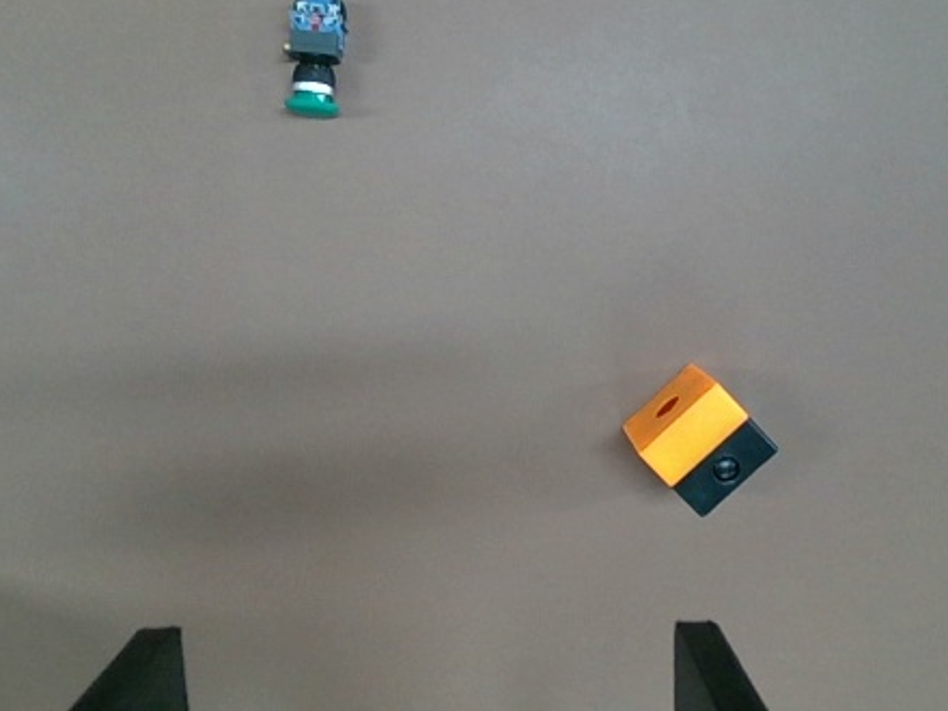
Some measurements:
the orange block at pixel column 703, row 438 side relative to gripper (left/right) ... right
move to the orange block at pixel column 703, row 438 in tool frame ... 161 mm right, then 56 mm down, then 394 mm forward
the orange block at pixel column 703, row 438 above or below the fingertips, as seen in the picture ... above
